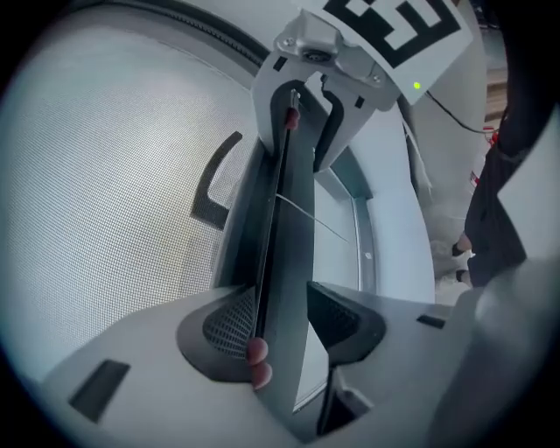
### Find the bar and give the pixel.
<282, 263>

